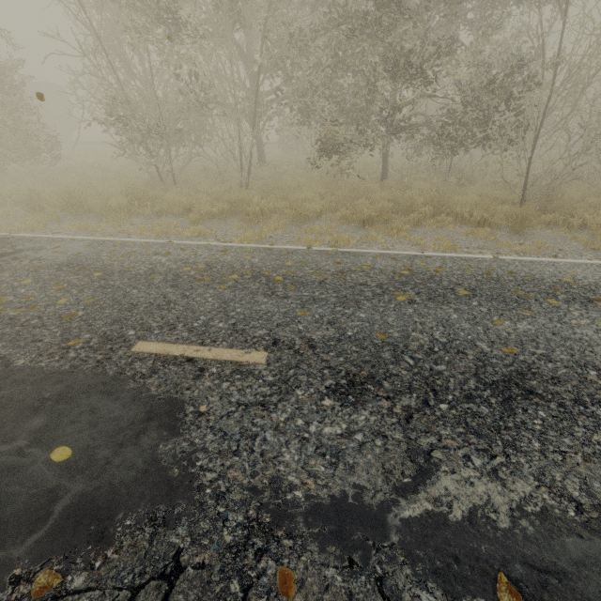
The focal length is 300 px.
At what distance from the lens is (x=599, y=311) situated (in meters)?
4.02

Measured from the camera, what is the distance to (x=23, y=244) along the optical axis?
6.39m

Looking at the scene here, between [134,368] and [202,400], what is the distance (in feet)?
2.95

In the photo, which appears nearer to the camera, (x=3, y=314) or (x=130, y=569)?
(x=130, y=569)

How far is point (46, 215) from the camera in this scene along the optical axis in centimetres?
853

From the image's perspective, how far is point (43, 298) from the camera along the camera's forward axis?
4.30 metres

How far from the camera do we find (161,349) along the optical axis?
331 cm

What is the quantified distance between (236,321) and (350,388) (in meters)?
1.70

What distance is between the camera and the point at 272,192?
11234mm

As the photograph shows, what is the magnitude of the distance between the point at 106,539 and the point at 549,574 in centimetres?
259

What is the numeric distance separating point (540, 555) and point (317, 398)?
5.55ft

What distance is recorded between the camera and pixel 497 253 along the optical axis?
6.28 meters

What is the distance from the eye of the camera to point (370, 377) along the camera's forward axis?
9.70ft

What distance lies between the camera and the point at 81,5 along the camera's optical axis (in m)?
8.37

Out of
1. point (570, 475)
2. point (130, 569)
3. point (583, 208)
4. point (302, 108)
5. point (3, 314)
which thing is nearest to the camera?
point (130, 569)

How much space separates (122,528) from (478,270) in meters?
5.72

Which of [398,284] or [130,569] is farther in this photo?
[398,284]

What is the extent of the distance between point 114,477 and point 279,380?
1449 mm

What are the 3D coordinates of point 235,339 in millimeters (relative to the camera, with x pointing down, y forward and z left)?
(450, 3473, 754)

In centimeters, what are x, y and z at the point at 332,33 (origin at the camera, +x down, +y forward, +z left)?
(-877, 986, -106)

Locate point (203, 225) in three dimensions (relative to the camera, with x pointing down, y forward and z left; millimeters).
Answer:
(-2044, 8227, 2661)

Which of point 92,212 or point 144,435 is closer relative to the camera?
point 144,435

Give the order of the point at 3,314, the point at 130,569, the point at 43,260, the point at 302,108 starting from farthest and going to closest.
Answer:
the point at 302,108, the point at 43,260, the point at 3,314, the point at 130,569
